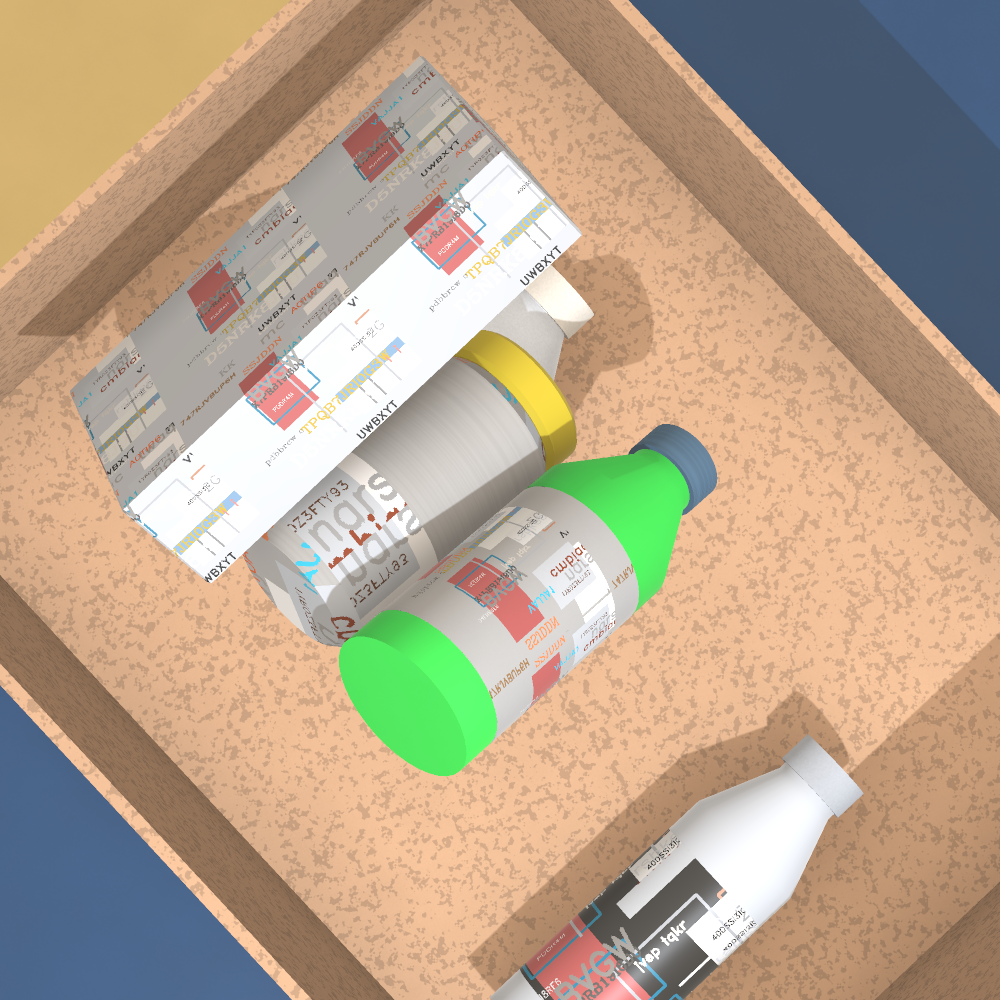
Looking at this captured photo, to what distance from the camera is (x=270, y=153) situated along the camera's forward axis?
3.739ft

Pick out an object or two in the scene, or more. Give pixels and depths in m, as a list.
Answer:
- jar (414,489): 1.002 m
- box (317,320): 0.962 m

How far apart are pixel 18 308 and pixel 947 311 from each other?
356 mm

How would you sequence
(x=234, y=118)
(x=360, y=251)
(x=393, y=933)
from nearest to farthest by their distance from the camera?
(x=360, y=251)
(x=234, y=118)
(x=393, y=933)

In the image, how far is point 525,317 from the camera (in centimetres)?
109.0

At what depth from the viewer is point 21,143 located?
185.8cm

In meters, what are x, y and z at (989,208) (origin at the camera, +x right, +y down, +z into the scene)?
(0.187, -0.111, 1.142)

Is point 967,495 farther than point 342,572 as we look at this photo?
Yes

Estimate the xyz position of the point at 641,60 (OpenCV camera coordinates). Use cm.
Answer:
(4.8, -14.8, 100.9)

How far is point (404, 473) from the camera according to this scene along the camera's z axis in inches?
39.49

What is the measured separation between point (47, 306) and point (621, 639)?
25.1 centimetres

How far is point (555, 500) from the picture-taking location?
3.283ft

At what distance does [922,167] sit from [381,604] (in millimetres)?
293

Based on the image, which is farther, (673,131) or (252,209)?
(252,209)

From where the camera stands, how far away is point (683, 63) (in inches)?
38.31

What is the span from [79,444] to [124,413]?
133 millimetres

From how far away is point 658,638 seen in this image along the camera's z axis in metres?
1.134

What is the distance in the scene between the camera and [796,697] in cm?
113.3
